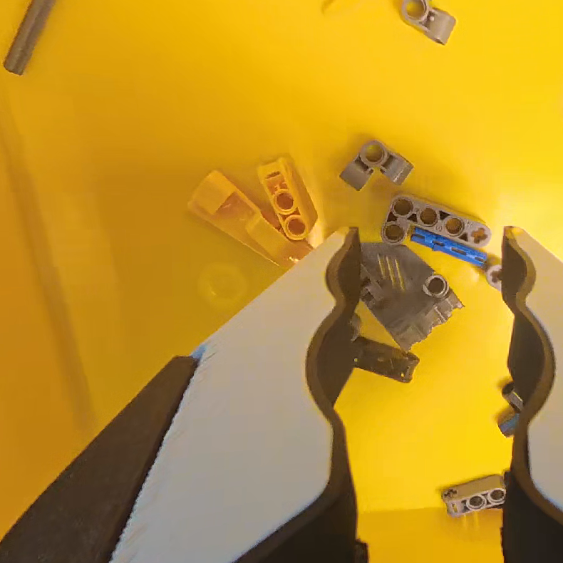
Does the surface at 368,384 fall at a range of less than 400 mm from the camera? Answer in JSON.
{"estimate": true}
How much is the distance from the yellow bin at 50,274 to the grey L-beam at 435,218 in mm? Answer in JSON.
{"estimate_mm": 119}
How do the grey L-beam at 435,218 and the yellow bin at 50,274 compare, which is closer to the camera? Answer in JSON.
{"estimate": "grey L-beam"}
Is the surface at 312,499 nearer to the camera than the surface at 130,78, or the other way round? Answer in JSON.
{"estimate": "surface at 312,499"}
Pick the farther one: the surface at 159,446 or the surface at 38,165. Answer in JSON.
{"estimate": "surface at 38,165"}
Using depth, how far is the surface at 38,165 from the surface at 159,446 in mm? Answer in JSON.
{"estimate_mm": 131}
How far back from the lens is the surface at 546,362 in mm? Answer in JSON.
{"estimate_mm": 85}
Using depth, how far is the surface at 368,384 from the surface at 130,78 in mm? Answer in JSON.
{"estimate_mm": 116}
